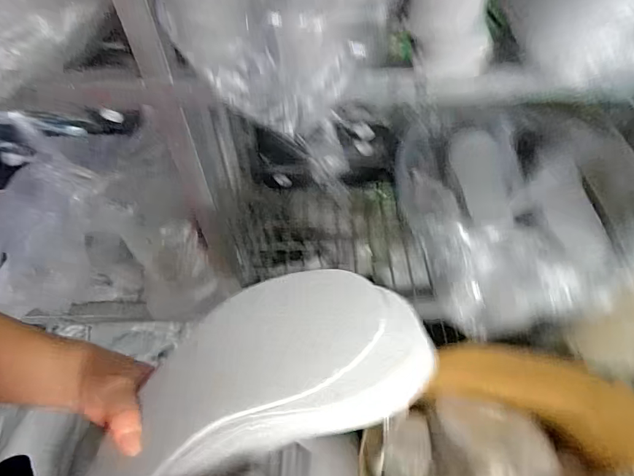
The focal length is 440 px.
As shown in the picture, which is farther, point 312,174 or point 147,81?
point 312,174

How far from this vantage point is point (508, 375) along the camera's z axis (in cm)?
85.0

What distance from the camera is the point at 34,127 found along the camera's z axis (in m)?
0.756

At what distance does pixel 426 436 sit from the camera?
2.697 feet

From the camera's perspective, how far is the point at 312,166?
0.806 m

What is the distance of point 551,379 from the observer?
0.810 meters

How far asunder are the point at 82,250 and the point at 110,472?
41.0cm

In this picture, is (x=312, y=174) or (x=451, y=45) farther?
(x=312, y=174)

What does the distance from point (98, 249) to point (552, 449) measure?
36.21 inches

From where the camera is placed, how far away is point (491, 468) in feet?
2.671

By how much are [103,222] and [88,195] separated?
0.048 meters

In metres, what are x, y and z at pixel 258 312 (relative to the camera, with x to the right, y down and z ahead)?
(-0.040, 0.051, 0.299)

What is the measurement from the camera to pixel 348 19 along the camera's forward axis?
1.030ft

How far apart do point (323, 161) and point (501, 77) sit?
1.489 feet

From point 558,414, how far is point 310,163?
67.7cm

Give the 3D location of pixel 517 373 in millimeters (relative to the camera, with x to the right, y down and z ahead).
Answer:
(388, 263, 839)

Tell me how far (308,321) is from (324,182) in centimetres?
57.6

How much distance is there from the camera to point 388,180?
820mm

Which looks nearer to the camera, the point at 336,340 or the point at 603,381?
the point at 336,340

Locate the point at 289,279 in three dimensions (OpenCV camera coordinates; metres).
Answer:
(-0.019, 0.029, 0.304)

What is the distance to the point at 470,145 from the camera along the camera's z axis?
0.723m

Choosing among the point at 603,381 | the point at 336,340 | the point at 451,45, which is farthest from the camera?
the point at 603,381

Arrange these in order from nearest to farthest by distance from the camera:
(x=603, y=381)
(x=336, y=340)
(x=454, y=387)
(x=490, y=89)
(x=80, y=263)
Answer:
(x=336, y=340), (x=490, y=89), (x=80, y=263), (x=603, y=381), (x=454, y=387)
